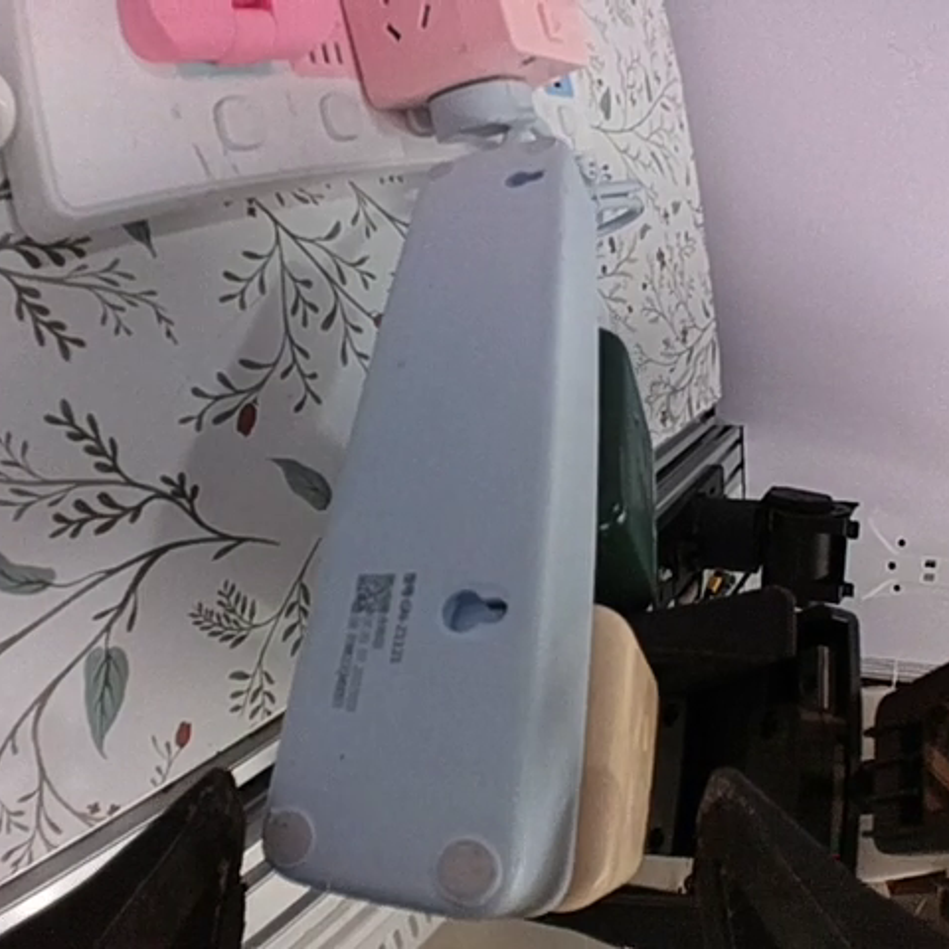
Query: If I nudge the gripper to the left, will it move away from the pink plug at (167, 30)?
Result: no
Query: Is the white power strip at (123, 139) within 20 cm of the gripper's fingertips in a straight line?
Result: yes
